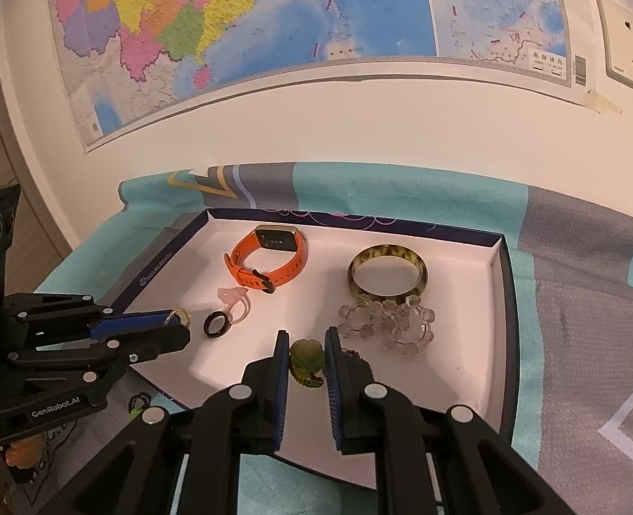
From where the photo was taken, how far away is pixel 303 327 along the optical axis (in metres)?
0.193

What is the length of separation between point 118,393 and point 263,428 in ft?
0.608

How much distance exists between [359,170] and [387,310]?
0.542ft

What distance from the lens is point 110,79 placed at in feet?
1.101

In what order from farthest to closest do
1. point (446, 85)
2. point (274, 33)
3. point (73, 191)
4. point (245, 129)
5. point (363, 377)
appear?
point (73, 191) → point (245, 129) → point (274, 33) → point (446, 85) → point (363, 377)

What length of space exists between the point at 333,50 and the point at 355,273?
216mm

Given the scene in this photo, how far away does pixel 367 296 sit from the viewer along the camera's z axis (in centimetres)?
19.1

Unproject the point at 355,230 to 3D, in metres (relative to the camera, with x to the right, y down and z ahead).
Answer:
(0.034, -0.023, 0.241)

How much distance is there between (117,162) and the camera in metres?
0.485

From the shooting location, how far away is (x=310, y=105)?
0.272 metres

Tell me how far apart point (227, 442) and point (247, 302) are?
0.167m

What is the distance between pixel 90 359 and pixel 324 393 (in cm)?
13.0

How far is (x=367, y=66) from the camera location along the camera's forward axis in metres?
0.221

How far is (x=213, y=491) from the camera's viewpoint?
0.041 m

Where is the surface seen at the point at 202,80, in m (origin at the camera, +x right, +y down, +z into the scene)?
(-0.144, -0.232, 0.293)

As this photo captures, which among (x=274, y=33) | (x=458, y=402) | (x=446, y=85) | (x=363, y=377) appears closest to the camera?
(x=363, y=377)

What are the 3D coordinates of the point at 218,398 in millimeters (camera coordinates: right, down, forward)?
(-29, 42, 72)

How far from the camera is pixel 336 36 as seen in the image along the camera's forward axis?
21.0cm

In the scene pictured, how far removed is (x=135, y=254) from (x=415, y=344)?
1.123 ft

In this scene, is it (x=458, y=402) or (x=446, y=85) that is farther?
(x=446, y=85)

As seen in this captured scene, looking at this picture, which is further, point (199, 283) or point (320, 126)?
point (320, 126)

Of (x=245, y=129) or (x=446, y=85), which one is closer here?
(x=446, y=85)

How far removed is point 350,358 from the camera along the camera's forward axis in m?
0.098
